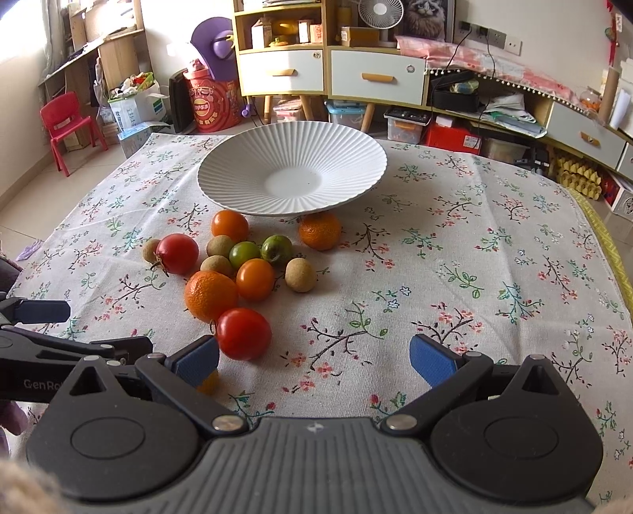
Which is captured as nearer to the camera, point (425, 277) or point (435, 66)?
point (425, 277)

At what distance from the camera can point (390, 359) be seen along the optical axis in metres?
0.19

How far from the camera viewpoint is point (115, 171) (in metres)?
0.42

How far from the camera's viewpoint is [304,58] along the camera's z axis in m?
0.93

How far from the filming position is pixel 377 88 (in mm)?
960

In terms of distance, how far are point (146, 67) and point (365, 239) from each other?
1.96 meters

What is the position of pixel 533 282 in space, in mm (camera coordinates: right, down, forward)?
(205, 12, 218)

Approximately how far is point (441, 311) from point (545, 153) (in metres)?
1.19

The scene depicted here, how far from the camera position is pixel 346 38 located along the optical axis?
83.4 centimetres

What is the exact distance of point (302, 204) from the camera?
28.0cm

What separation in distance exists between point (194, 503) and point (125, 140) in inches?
63.97

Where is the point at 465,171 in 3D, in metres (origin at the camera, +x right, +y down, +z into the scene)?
(0.208, -0.133, 0.350)

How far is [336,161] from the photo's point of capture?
13.31 inches

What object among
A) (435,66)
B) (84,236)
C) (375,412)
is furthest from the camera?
(435,66)

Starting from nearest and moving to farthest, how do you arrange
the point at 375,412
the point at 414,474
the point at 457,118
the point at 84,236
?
the point at 414,474 < the point at 375,412 < the point at 84,236 < the point at 457,118

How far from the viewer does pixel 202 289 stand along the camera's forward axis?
196 millimetres

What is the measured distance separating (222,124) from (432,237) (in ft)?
4.45

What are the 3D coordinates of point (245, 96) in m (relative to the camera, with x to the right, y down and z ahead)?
(-0.313, -0.789, 1.161)

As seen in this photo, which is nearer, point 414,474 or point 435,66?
point 414,474

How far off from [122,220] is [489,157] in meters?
1.29

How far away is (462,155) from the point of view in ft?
1.24

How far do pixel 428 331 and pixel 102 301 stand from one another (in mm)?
297

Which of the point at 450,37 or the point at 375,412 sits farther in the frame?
the point at 450,37
